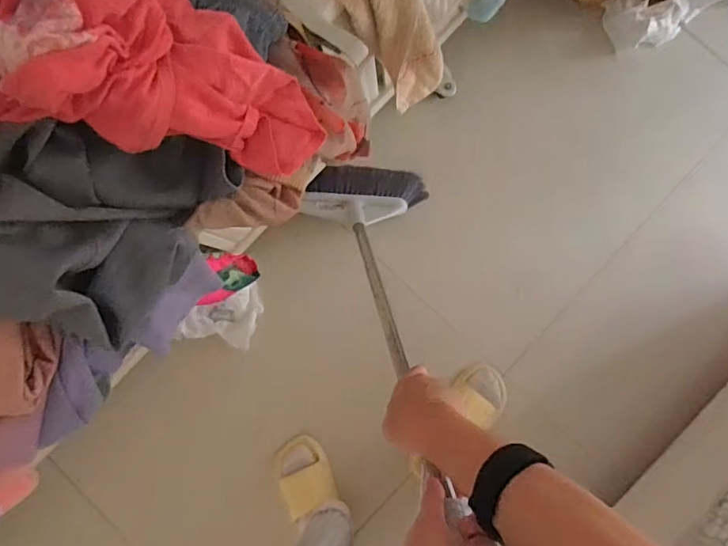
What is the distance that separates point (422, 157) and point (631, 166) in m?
0.436

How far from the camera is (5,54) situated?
356 millimetres

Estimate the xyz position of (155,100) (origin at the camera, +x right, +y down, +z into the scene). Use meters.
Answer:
(-0.177, -0.148, 0.426)

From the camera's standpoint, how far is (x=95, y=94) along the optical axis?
16.14 inches

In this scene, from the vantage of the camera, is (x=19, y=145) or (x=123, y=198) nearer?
(x=19, y=145)

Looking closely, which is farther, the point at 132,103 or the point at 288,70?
the point at 288,70

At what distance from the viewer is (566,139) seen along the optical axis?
1.074 metres

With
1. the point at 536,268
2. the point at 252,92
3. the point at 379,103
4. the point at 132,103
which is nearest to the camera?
the point at 132,103

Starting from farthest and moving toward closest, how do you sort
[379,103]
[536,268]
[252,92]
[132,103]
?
[536,268] > [379,103] > [252,92] > [132,103]

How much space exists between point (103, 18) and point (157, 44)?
45mm

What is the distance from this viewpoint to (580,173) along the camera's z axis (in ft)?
3.541

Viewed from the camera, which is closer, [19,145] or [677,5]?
[19,145]

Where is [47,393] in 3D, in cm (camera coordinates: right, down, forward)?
(-31.6, 11.9, 51.3)

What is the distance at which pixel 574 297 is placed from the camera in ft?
3.523

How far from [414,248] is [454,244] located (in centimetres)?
8.5

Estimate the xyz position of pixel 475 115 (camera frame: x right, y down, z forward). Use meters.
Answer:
(0.228, -0.325, 1.050)

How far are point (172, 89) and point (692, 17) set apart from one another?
3.567ft

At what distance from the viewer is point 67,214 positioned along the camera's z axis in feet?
1.492

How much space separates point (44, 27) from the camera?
1.149 feet

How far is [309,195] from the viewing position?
3.283 feet

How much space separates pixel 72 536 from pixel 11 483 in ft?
2.098

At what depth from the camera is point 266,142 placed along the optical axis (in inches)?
19.70

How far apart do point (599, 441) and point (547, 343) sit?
0.651 ft
